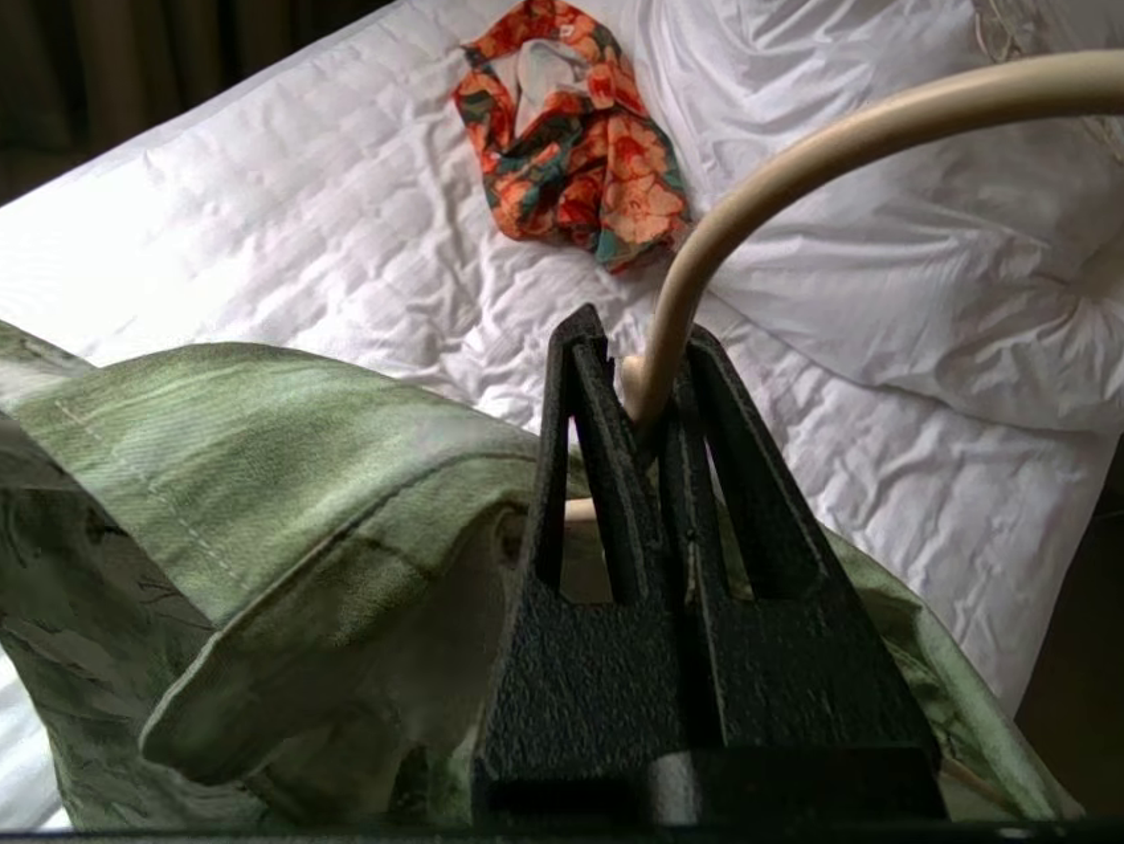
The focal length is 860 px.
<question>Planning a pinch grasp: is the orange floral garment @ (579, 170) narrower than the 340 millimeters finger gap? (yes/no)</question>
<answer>yes</answer>
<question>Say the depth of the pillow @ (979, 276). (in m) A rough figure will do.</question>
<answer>0.97 meters.</answer>
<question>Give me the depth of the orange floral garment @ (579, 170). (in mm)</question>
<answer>Roughly 1031 millimeters.</answer>
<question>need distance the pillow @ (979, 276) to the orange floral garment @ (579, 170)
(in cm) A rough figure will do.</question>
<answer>The distance is about 48 centimeters.</answer>
